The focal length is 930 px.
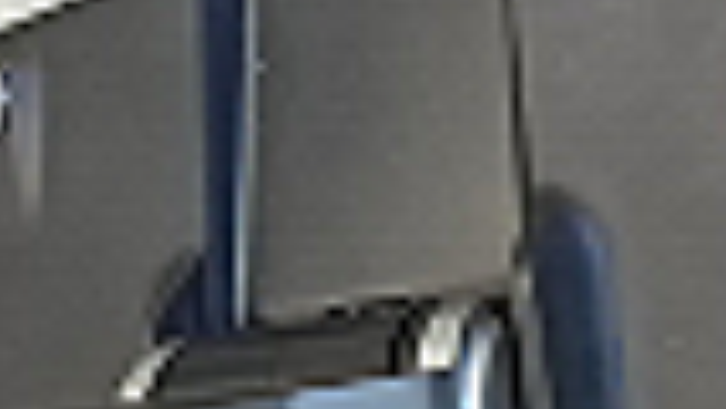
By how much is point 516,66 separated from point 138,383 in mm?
235

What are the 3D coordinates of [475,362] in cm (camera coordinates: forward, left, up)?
(35.8, -4.5, -6.3)

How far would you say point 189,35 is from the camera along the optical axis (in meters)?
0.569

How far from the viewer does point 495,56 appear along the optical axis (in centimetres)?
49.7

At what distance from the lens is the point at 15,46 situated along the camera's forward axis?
2.081 ft

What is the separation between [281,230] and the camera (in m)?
0.544

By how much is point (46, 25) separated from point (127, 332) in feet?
0.708

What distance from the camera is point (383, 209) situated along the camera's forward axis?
0.511 metres

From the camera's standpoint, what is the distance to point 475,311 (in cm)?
37.5

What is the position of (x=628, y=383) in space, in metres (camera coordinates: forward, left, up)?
(0.388, -0.115, -0.077)

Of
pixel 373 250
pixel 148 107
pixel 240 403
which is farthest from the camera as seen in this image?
pixel 148 107

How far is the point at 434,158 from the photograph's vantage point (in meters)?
0.501

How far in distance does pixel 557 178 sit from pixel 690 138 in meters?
0.061

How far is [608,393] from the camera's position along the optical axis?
387mm

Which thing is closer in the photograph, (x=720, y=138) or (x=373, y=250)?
(x=720, y=138)

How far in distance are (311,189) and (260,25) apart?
0.400 feet

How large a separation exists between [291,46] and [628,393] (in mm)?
307

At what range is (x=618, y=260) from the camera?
0.403 metres

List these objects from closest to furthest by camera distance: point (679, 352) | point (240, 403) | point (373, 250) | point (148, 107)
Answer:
point (240, 403)
point (679, 352)
point (373, 250)
point (148, 107)

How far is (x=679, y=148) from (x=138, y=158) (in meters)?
0.318

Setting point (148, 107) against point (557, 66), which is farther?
point (148, 107)

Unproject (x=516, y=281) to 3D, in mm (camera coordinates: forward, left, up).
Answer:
(384, -65, -32)

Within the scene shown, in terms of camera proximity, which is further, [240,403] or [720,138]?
[720,138]
